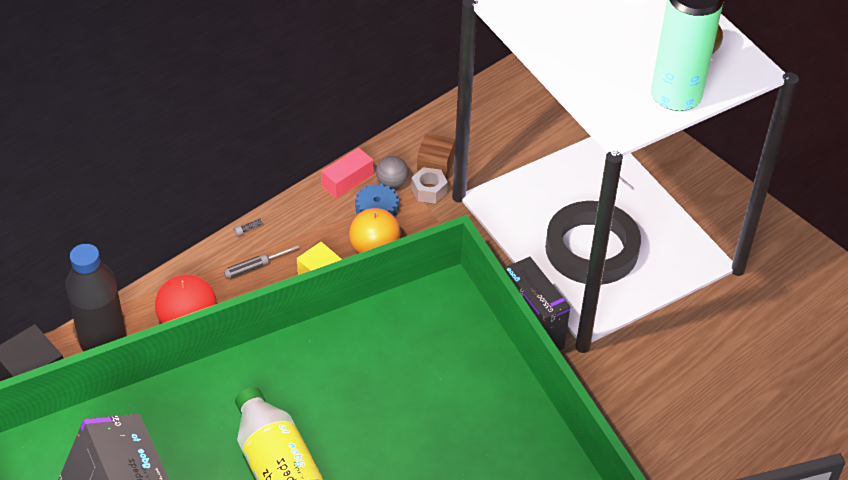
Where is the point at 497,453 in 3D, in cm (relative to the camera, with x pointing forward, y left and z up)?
(165.8, -7.8, -22.8)

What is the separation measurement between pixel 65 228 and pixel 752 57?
144.6cm

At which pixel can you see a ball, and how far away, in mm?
(392, 171), 1879 mm

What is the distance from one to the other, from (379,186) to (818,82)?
4.492 ft

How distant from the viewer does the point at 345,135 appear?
9.338 feet

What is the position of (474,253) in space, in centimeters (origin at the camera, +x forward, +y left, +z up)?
(177.4, -5.8, -1.5)

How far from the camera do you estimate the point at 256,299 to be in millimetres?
1700

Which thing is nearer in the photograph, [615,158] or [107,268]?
[615,158]

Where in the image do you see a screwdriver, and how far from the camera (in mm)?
[251,264], 1807 mm

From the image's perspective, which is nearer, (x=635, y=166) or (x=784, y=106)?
(x=784, y=106)

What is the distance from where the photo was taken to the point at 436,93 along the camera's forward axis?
2.924 meters

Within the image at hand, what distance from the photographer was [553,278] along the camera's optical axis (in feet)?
5.952

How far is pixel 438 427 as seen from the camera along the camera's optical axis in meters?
1.678

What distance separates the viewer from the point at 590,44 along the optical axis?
64.02 inches

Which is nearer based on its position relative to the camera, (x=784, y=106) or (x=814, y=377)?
(x=784, y=106)

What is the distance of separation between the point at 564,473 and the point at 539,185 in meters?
0.412

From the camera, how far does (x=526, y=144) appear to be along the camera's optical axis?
6.440 feet

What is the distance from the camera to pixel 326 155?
110.72 inches

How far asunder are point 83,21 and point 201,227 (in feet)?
1.961
